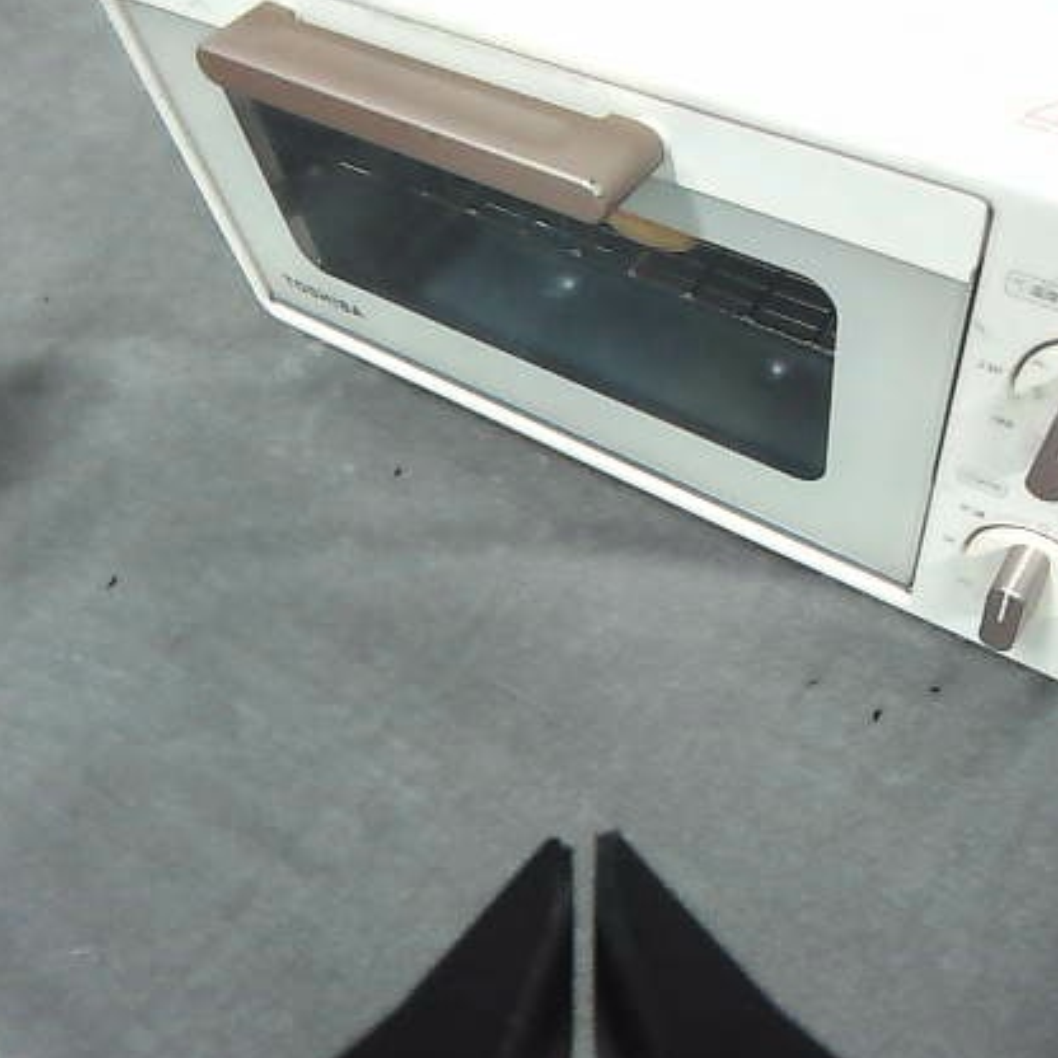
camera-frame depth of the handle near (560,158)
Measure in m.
0.274 m
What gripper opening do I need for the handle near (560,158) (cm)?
2.5 cm
